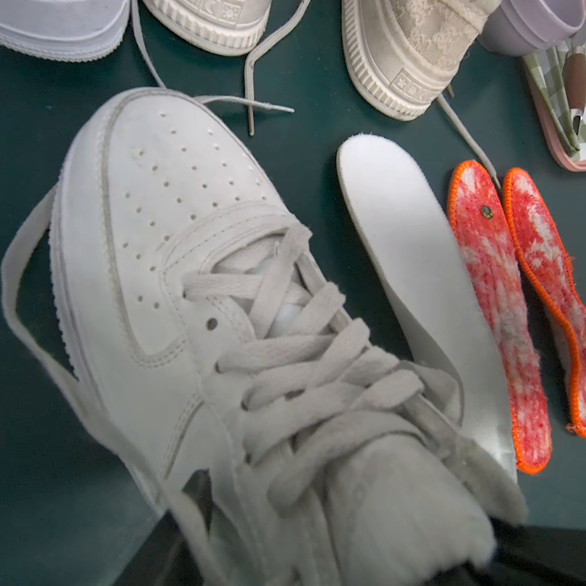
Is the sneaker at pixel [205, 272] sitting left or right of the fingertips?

Left.

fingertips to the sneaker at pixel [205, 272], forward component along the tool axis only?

Approx. 4.3 cm.

